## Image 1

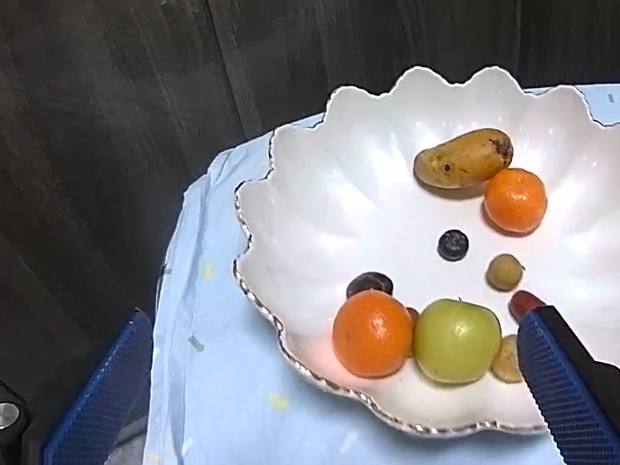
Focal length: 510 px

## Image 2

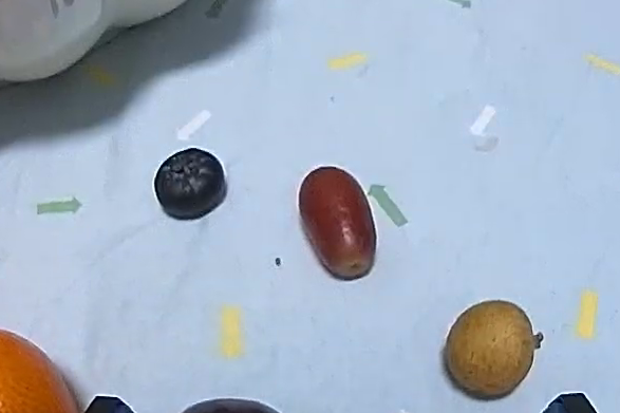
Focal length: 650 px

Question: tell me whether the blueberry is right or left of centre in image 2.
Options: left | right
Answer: left

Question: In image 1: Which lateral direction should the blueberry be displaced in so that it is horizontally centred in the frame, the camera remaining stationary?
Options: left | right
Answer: left

